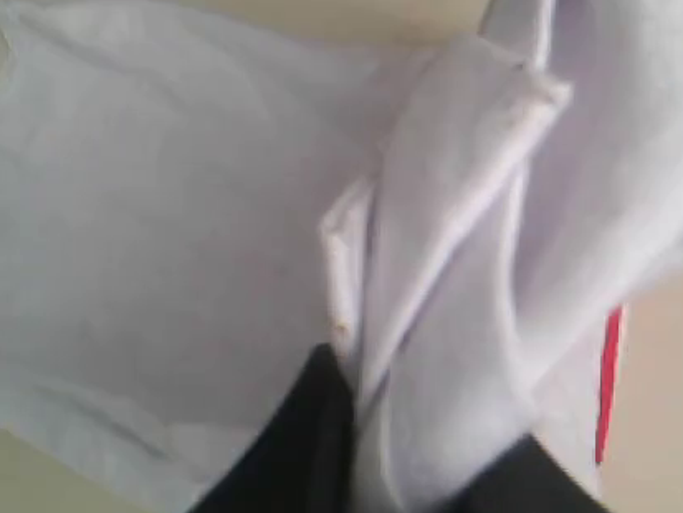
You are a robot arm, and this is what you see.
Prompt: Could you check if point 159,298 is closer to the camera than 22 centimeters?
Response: no

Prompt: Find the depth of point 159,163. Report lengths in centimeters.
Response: 40.2 centimeters

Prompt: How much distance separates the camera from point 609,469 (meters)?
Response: 0.251 meters

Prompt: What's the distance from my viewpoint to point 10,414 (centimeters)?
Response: 38.5 centimeters

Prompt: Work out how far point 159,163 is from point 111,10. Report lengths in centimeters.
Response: 12.3 centimeters

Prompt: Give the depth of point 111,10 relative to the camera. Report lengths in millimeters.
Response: 468 millimeters

